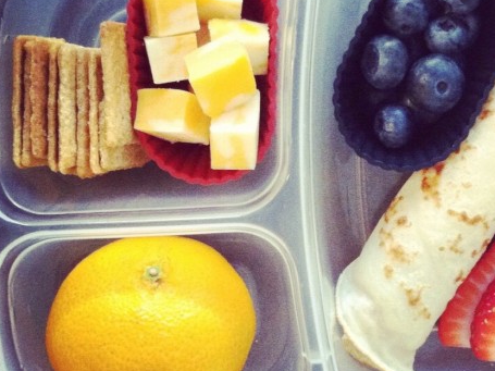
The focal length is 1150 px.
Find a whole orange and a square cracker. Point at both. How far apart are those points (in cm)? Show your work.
Whole orange: pixel (150, 328), depth ≈ 34.0 cm
Square cracker: pixel (83, 112), depth ≈ 36.4 cm
Gap across the image ≈ 7.0 cm
Depth gap = 36.4 - 34.0 = 2.4 cm
Distance = √(gap across the image² + depth gap²) = √(7.0² + 2.4²) = 7.4 cm
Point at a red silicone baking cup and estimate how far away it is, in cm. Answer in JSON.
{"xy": [139, 64], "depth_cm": 35.9}
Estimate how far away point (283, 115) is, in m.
0.374
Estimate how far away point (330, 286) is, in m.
0.383
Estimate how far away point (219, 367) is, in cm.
35.2
